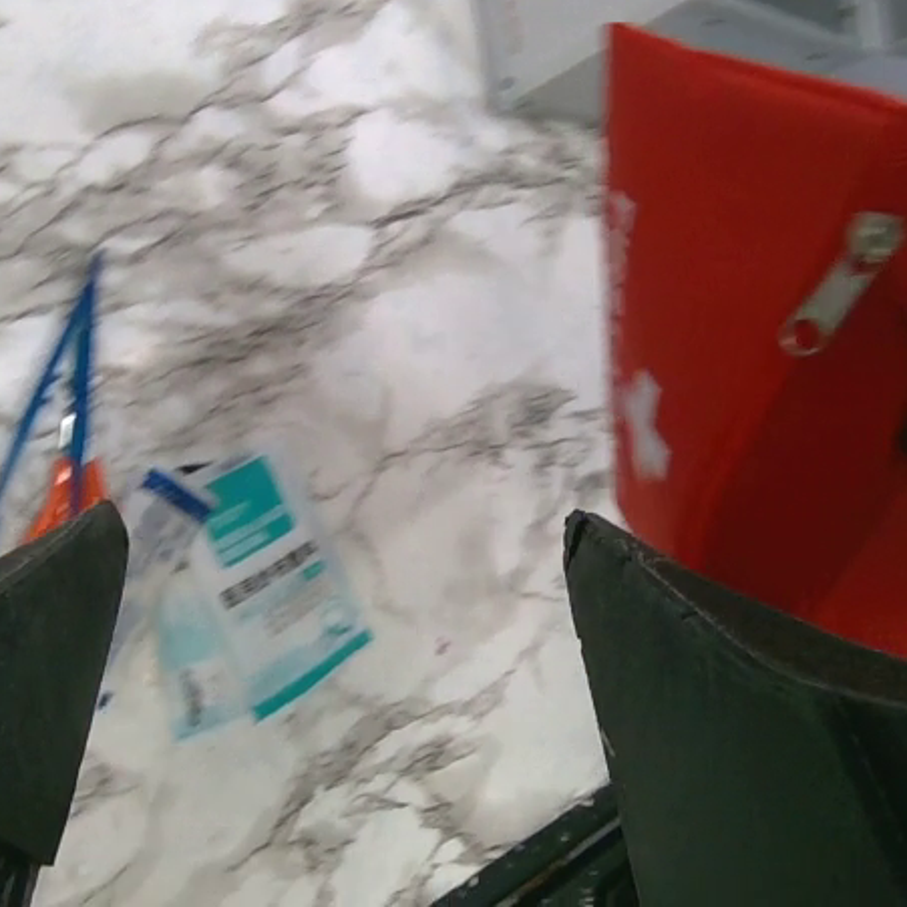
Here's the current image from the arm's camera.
Q: By how much should the gripper move forward to bring its tips level with the teal gauze dressing packet at pixel [272, 580], in millimetres?
A: 71 mm.
Q: Test item: indicate whether the teal gauze dressing packet at pixel [272, 580] is located left or right of the gripper.
A: Left.
